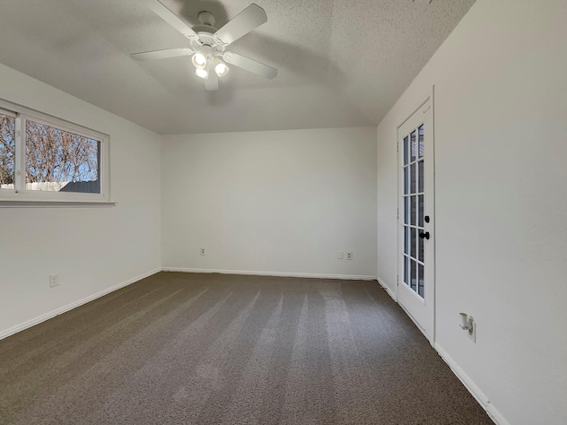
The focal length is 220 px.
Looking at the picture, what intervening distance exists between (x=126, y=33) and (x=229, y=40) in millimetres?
768

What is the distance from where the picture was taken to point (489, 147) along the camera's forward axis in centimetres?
119

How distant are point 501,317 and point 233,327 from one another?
1843 millimetres

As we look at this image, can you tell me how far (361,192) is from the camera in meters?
3.36

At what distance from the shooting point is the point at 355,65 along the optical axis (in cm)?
186

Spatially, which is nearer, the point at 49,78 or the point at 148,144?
the point at 49,78

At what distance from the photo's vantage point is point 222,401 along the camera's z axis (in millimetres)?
1248

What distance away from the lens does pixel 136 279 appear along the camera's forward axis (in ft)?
10.7

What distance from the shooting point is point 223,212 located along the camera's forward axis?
12.0ft

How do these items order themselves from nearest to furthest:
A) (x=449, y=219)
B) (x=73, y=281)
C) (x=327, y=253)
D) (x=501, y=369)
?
(x=501, y=369) → (x=449, y=219) → (x=73, y=281) → (x=327, y=253)

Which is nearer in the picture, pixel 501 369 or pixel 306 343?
pixel 501 369

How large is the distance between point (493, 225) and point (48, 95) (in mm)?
3751

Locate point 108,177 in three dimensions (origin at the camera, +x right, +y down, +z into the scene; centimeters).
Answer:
(-224, -44, 285)

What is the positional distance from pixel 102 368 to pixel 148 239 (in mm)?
2301

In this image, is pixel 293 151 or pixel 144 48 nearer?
pixel 144 48

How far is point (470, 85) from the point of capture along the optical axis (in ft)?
4.33

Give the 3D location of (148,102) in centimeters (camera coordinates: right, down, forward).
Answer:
(-155, -127, 257)

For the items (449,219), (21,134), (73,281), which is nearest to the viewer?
(449,219)

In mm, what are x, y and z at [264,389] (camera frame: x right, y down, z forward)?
(-113, 1049, 1327)

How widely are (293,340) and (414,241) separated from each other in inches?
57.1

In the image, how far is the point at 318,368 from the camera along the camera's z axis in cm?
150

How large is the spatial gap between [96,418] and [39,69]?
2681 millimetres

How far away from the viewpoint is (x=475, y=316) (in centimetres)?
129
